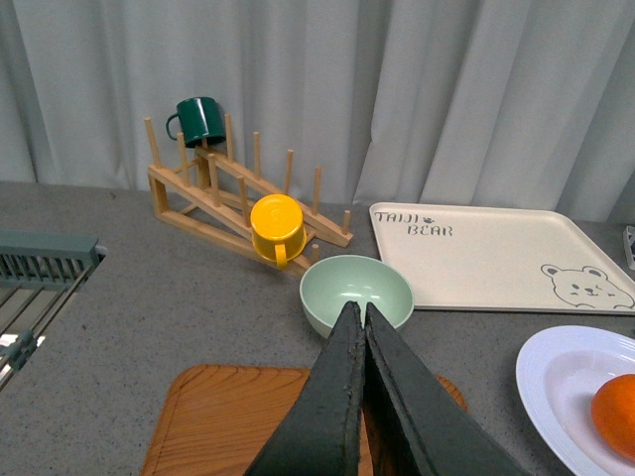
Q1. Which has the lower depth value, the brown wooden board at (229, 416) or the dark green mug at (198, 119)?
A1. brown wooden board

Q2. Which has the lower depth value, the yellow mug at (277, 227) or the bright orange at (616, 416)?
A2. bright orange

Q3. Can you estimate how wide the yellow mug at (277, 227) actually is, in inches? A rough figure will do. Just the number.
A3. 3

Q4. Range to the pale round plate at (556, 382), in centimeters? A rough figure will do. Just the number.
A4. 43

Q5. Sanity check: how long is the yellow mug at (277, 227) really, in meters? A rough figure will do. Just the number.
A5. 0.10

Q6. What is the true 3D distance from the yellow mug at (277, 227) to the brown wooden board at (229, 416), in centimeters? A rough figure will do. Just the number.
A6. 22

